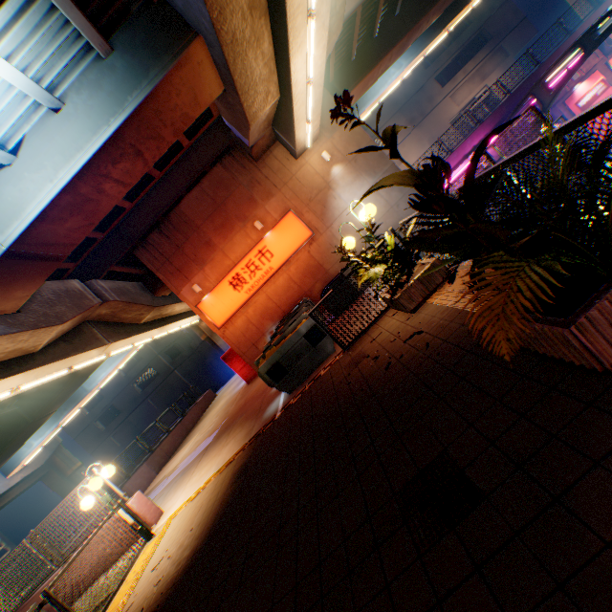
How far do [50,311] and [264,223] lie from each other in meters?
9.32

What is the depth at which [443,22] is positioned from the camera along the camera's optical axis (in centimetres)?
2275

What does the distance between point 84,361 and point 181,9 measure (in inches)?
531

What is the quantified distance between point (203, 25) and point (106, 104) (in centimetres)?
298

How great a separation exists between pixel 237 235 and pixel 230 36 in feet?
29.3

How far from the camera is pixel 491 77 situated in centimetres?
3822

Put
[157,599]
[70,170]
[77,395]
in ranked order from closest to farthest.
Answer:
1. [157,599]
2. [70,170]
3. [77,395]

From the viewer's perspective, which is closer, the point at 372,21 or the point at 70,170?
the point at 70,170

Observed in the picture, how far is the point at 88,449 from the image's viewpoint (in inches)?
1647

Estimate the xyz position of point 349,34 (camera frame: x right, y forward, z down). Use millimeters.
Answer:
(2326, 16359, -14493)

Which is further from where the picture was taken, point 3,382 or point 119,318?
point 119,318

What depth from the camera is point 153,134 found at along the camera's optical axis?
8531mm

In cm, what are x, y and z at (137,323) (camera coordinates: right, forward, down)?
(-983, 1783, 103)

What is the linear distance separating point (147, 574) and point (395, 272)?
7360mm

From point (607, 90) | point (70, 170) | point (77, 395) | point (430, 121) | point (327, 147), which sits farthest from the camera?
point (430, 121)

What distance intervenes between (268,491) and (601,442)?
4035 millimetres

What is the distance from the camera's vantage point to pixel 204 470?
28.4 ft

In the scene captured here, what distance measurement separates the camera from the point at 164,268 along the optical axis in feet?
50.4

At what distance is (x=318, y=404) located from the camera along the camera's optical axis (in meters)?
5.69

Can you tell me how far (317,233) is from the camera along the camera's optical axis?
600 inches

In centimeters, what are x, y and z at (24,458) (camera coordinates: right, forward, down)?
(-2351, 2555, 1273)

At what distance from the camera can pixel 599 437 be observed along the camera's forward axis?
174 cm
